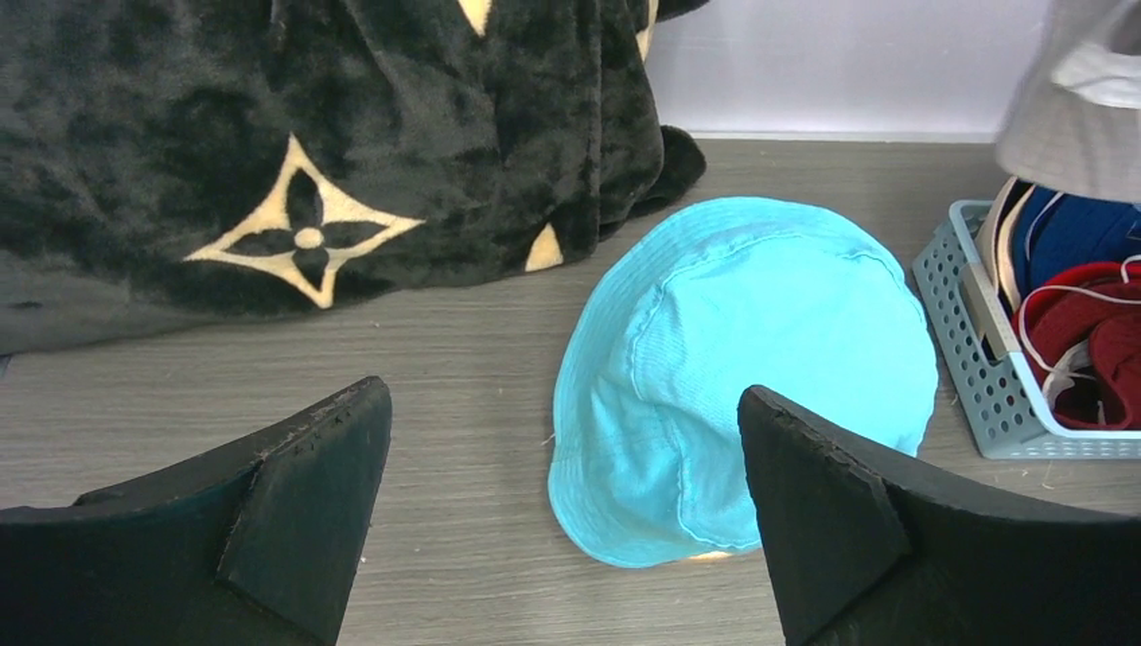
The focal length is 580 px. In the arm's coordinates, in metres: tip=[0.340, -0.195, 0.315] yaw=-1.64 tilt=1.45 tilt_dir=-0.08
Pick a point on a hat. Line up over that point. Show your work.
Hat: pixel (754, 296)
Spot straight below the gripper: (529, 586)
Gap right in the picture: about 0.086 m
Gap up in the picture: about 0.079 m
Picture right, in the arm's axes = (cos(yaw), sin(yaw)) = (cos(-1.64), sin(-1.64)) = (-0.069, -0.998)
Picture up, in the arm's axes = (-sin(yaw), cos(yaw)) = (0.998, -0.069)
Move = gap right * picture right + gap up * picture up = 0.086 * (-0.069, -0.998) + 0.079 * (0.998, -0.069) = (0.073, -0.091) m
New position = tip + move = (0.340, -0.195) + (0.073, -0.091) = (0.413, -0.286) m
Distance to move = sqrt(0.073^2 + (-0.091)^2) = 0.117 m
Already lined up (within 0.02 m)? 0.117 >= 0.02, so no
